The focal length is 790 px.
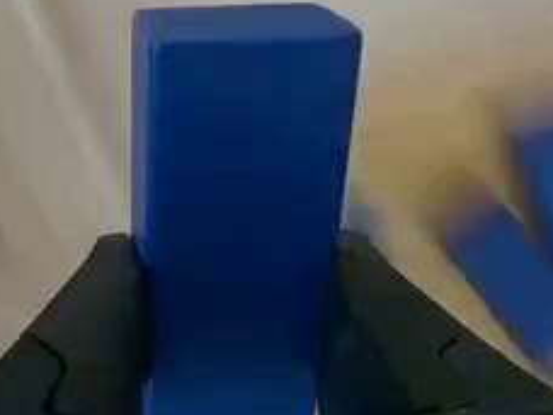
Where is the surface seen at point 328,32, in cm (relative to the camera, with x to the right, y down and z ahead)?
(0.5, -1.9, 8.5)

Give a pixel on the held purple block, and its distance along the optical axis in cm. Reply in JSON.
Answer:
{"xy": [243, 234], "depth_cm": 9.1}

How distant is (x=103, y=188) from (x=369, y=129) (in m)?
0.098

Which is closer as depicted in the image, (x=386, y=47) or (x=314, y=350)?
(x=314, y=350)

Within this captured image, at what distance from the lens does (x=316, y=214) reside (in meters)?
0.092

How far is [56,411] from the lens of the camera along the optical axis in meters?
0.061

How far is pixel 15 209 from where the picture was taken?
0.859ft

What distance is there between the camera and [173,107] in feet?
0.273

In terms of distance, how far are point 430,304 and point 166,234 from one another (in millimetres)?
29

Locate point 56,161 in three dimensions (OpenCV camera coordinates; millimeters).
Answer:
(-75, -16, 262)

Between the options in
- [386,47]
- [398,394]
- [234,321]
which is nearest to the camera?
[398,394]

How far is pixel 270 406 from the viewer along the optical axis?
8.9 cm

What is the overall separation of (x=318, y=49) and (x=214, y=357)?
1.52 inches

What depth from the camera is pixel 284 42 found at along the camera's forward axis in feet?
0.271

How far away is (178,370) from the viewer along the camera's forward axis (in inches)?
3.76

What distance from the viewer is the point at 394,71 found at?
291 millimetres

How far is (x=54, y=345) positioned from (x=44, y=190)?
201mm

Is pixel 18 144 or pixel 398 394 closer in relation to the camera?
pixel 398 394
